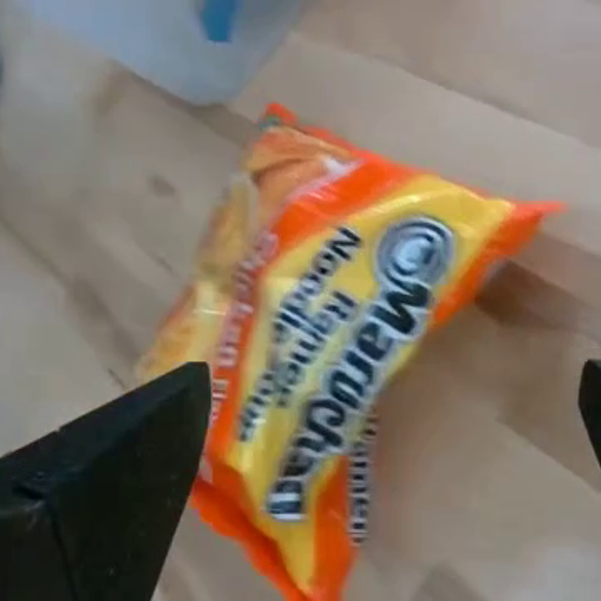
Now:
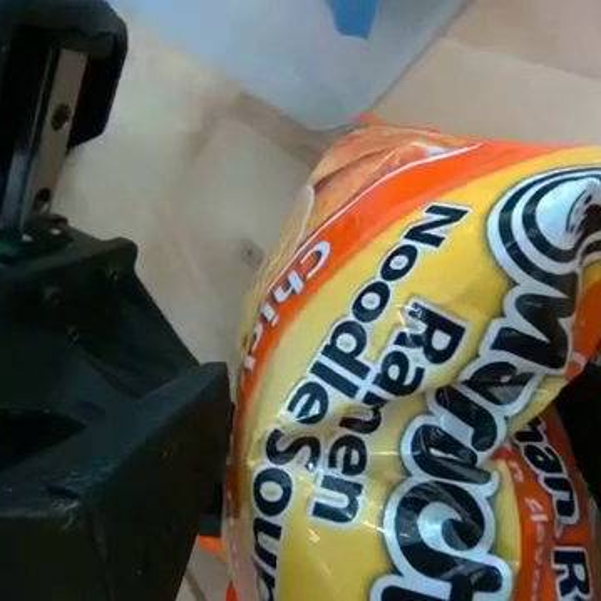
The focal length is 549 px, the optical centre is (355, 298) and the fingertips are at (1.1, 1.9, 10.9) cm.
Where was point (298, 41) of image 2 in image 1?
[174, 38]
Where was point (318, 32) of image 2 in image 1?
[189, 34]
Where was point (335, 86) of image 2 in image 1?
[208, 72]
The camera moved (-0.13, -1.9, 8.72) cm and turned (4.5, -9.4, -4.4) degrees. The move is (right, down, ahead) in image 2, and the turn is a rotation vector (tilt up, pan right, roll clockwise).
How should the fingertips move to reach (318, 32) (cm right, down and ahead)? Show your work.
In image 1: (189, 34)
Lens distortion: small
Without the rotation = (189, 34) rotated by (-4.5, 9.4, 4.4) degrees = (305, 85)
Shift in y = 85 - 32 = 53 px
Pixels from centre = 85 - 298 = -213 px
Depth = (focal length * move down - pixels from centre * move ahead) / shift = (549 * (-1.9) - (-213) * 8.72) / 53 = (-1043.1 - (-1857.36)) / 53 = 814.26 / 53 = 15.4 cm
Right of the camera = (x - centre x) * depth / focal length = (318 - 355) * 15.4 / 549 = -1.0 cm
Down from the camera = (y - centre y) * depth / focal length = (32 - 298) * 15.4 / 549 = -7.5 cm
From the fingertips = (right, down, depth) - fingertips = (-1.0, -7.5, 15.4) - (1.1, 1.9, 10.9) = (-2.1, -9.4, 4.5) cm
Would closing now pinch that exact spot? no
